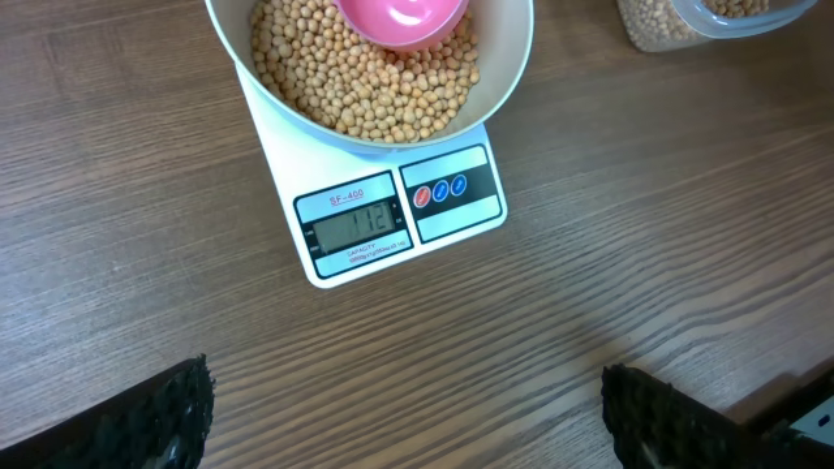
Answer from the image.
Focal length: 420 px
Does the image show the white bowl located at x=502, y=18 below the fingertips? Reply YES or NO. NO
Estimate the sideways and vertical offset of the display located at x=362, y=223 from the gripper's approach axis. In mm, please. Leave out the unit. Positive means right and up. [-37, -44]
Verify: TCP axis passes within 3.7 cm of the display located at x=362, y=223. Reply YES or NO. NO
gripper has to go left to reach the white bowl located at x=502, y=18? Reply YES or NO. NO
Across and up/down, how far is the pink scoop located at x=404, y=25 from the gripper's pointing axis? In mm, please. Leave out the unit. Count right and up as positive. [-8, 74]
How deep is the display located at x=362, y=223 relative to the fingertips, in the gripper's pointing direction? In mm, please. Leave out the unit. 185
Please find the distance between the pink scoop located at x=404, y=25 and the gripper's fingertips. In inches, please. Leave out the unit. 8.7
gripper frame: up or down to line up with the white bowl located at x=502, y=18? up
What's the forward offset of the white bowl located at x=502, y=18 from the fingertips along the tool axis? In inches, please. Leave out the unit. 8.2
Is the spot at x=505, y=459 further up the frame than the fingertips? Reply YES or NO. NO
